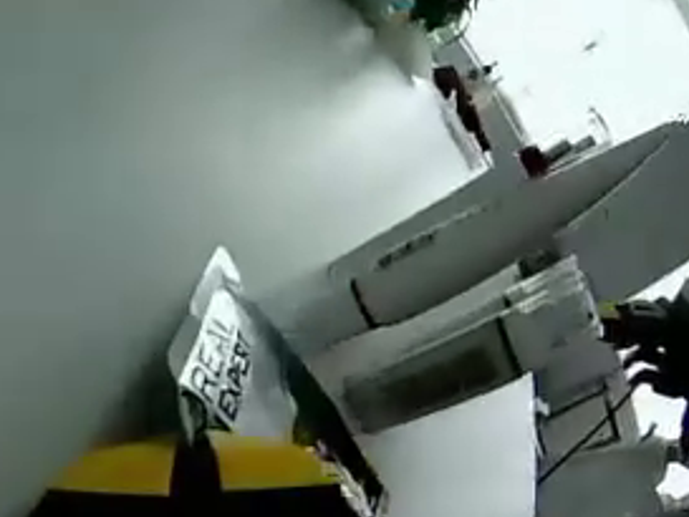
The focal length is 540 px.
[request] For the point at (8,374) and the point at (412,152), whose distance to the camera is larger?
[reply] point at (412,152)
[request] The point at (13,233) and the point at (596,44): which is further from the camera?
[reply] point at (596,44)
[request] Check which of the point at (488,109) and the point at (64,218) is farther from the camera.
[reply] point at (488,109)
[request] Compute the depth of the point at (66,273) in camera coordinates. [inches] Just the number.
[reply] 5.5
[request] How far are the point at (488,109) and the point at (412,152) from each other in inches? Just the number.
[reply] 76.5
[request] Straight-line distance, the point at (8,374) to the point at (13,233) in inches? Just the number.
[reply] 1.7
